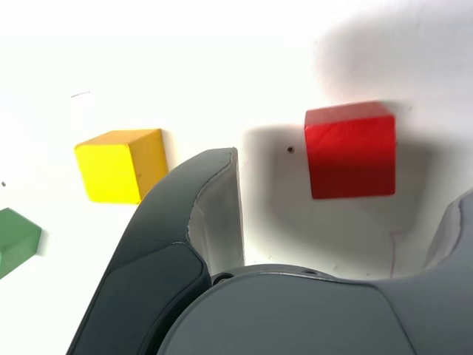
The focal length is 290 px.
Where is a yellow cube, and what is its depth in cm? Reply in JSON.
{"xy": [120, 165], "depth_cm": 17.4}
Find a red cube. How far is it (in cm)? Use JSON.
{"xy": [350, 149], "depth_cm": 14.2}
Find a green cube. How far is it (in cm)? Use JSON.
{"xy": [15, 240], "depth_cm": 25.6}
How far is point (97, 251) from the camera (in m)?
0.269
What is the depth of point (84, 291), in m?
0.298
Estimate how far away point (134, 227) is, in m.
0.082
